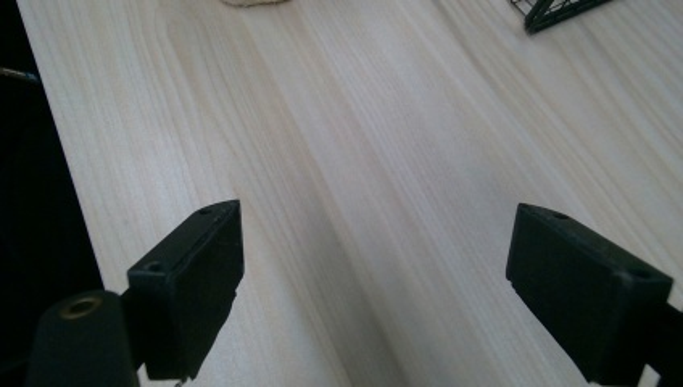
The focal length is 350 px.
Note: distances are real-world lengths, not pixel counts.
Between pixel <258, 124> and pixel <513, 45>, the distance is 0.14 meters.
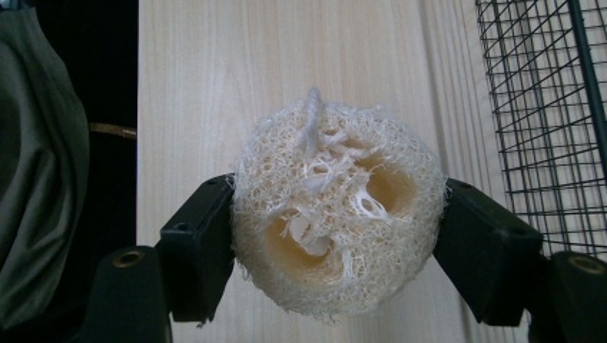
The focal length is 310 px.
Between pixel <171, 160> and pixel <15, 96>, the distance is 0.19 meters.
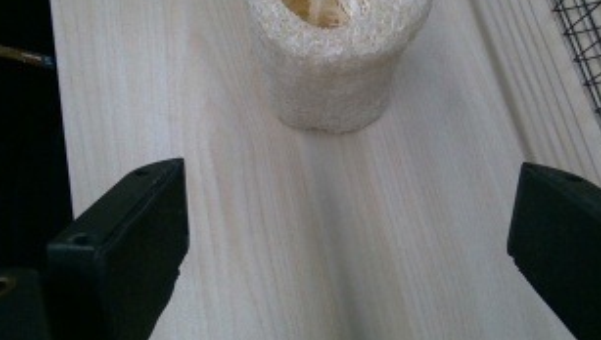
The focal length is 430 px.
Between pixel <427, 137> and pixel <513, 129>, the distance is 0.04 meters.
